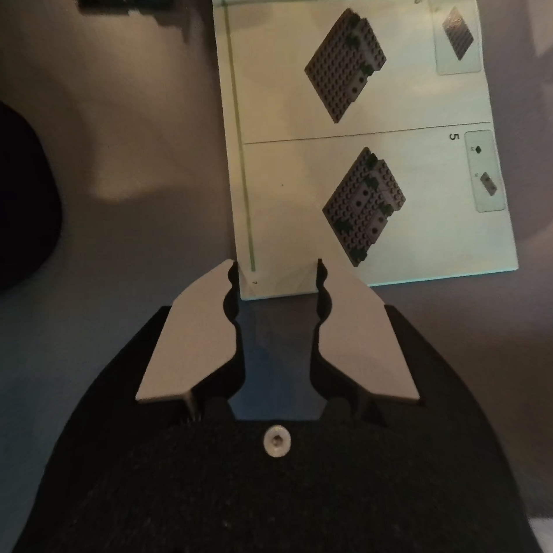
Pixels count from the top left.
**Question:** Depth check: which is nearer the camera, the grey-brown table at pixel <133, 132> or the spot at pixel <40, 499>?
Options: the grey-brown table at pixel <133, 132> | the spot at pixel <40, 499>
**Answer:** the spot at pixel <40, 499>

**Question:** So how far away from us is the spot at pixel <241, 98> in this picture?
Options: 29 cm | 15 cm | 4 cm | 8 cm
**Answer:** 15 cm

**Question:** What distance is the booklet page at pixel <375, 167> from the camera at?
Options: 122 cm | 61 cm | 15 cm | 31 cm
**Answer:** 15 cm

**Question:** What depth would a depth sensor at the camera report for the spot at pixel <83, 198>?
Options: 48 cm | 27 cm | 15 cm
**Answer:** 15 cm

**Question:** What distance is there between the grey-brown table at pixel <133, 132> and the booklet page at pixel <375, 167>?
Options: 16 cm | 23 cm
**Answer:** 16 cm

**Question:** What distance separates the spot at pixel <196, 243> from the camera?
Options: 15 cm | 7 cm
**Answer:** 15 cm

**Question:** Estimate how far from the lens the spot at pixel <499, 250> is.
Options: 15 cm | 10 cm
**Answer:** 15 cm

